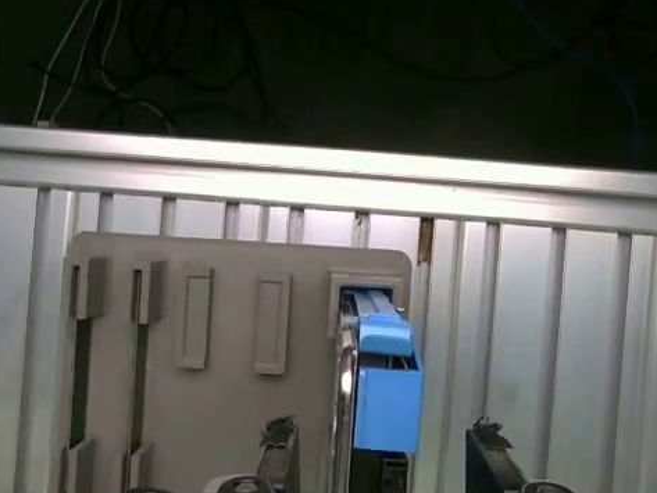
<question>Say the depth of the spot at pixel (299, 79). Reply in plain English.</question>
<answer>The camera sees the spot at pixel (299, 79) at a depth of 115.2 centimetres.</answer>
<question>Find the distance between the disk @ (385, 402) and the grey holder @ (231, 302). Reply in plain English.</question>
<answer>The vector from the disk @ (385, 402) to the grey holder @ (231, 302) has a length of 17.1 centimetres.</answer>
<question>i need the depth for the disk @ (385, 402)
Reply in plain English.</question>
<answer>Along the camera's viewing axis, the disk @ (385, 402) is 17.8 centimetres out.</answer>
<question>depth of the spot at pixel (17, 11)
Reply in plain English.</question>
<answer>The spot at pixel (17, 11) appears at a camera distance of 118.9 centimetres.</answer>
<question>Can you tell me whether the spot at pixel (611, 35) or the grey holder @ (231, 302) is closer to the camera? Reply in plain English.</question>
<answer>Comparing how far the spot at pixel (611, 35) and the grey holder @ (231, 302) are from the camera, the nearer is the grey holder @ (231, 302).</answer>
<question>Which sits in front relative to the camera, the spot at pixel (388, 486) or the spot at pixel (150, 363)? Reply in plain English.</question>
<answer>Weighing the spot at pixel (388, 486) against the spot at pixel (150, 363) for camera distance, the nearer is the spot at pixel (388, 486).</answer>
